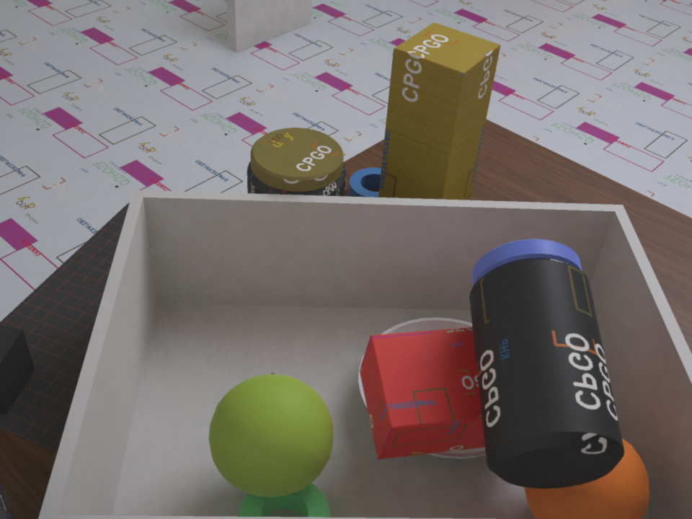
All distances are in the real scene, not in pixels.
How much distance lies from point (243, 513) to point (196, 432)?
0.304ft

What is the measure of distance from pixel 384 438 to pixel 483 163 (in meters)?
0.471

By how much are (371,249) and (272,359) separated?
0.408ft

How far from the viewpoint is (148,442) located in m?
0.611

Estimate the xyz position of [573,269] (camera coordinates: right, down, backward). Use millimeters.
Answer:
(144, 7, -514)

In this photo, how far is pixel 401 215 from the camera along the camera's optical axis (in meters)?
0.664

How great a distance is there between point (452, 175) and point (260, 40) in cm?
184.2

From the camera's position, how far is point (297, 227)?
669 millimetres

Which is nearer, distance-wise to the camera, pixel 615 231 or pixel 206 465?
pixel 206 465

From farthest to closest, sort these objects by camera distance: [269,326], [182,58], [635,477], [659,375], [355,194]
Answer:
[182,58], [355,194], [269,326], [659,375], [635,477]

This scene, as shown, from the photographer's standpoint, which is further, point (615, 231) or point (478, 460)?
point (615, 231)

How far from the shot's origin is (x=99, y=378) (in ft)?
1.699

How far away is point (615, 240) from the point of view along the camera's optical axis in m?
0.663

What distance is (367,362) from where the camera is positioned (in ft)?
1.864

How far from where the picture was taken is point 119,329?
0.572m

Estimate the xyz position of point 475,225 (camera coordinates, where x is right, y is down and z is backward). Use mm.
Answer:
(107, -28, -673)

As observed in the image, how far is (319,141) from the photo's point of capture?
695mm

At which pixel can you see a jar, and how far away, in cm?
(541,368), 46.9 cm
